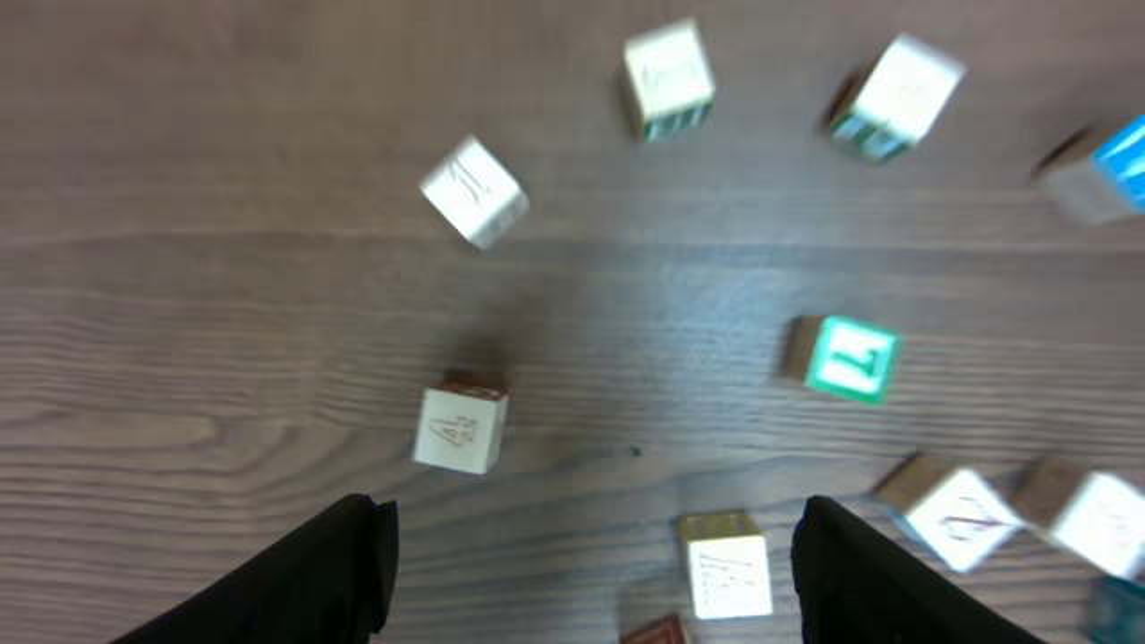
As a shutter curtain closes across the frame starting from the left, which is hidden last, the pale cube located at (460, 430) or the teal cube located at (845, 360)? the teal cube
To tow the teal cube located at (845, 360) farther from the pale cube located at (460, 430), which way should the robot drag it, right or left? right
